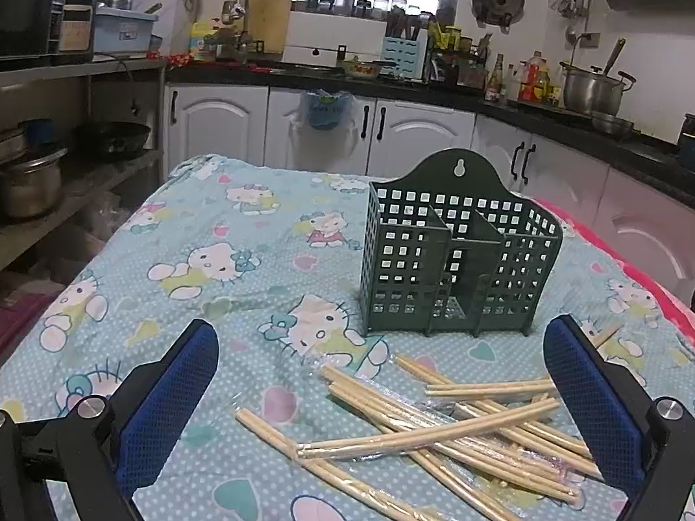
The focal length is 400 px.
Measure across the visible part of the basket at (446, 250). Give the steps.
Real size: about 17.7 cm
Edges: (460, 330), (463, 149)
Size in pixels = sqrt((463 - 460)^2 + (330 - 149)^2) = 181 px
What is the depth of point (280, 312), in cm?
36.0
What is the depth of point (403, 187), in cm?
38.7
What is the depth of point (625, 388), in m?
0.07
